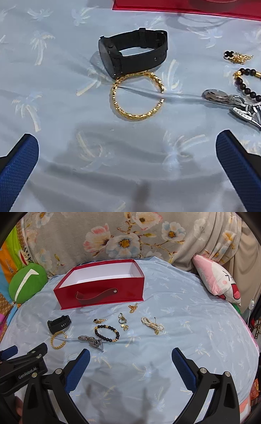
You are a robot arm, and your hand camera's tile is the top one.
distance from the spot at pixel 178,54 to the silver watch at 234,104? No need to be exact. My estimate is 9 centimetres.
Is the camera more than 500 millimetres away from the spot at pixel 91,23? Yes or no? no
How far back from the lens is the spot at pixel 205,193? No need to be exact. Estimated at 19 centimetres.
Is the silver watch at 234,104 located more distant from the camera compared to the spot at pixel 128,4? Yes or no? no
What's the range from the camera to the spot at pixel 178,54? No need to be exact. The spot at pixel 178,54 sits about 26 centimetres away.
